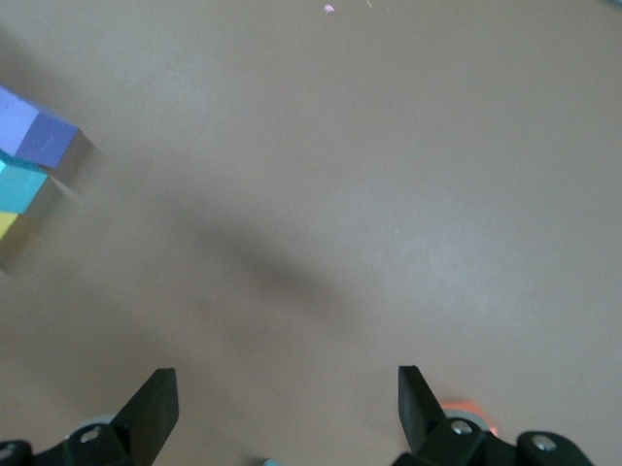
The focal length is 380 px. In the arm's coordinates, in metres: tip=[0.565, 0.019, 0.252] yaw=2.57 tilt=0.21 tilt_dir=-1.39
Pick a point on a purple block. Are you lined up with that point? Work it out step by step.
Purple block: at (37, 136)
Going straight down, the gripper lands at: (335, 296)
Error right in the picture ≈ -0.334 m
Error up in the picture ≈ 0.186 m
Picture right, in the arm's axes = (cos(yaw), sin(yaw)) = (cos(2.57), sin(2.57)) = (-0.841, 0.541)
Picture up, in the arm's axes = (-sin(yaw), cos(yaw)) = (-0.541, -0.841)
Move = error right × picture right + error up × picture up = -0.334 × (-0.841, 0.541) + 0.186 × (-0.541, -0.841) = (0.180, -0.337) m
Goal = tip + move = (0.565, 0.019) + (0.180, -0.337) = (0.745, -0.318) m
Distance to move = √(0.180² + (-0.337)²) = 0.382 m
Lined up (within 0.02 m)? 0.382 ≥ 0.02, so no
